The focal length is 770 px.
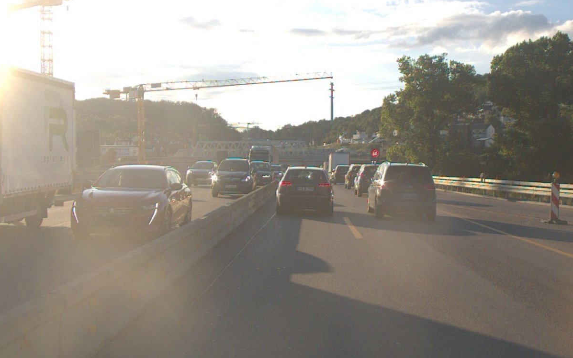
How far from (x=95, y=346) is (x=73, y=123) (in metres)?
14.3

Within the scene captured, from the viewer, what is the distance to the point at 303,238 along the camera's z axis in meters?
15.8

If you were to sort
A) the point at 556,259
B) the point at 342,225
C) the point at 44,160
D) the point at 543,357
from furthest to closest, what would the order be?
the point at 342,225 → the point at 44,160 → the point at 556,259 → the point at 543,357

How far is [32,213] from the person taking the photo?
1706cm

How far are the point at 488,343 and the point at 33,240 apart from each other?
425 inches

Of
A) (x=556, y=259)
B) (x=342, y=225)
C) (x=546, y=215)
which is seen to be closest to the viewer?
(x=556, y=259)

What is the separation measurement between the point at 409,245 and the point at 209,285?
5.95 m

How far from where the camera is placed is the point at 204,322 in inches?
297

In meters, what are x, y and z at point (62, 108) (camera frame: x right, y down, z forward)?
(-5.32, -1.60, 18.75)

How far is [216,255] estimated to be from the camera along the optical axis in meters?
12.9

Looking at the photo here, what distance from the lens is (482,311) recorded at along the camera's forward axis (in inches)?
317

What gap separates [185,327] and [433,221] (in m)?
14.6

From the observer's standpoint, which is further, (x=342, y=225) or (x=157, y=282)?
(x=342, y=225)

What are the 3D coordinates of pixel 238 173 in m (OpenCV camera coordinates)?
(-2.13, -0.21, 34.37)

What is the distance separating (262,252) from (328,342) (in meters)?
7.02

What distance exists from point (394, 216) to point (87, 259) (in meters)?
12.8

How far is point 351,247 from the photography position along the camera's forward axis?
47.4ft

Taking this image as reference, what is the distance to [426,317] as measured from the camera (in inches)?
306

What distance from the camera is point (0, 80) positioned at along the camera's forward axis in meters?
15.4

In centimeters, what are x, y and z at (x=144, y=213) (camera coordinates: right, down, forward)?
(-277, 63, 1528)

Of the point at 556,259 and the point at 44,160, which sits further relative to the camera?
the point at 44,160

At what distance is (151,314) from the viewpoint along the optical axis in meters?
7.95

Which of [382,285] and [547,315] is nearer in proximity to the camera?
[547,315]
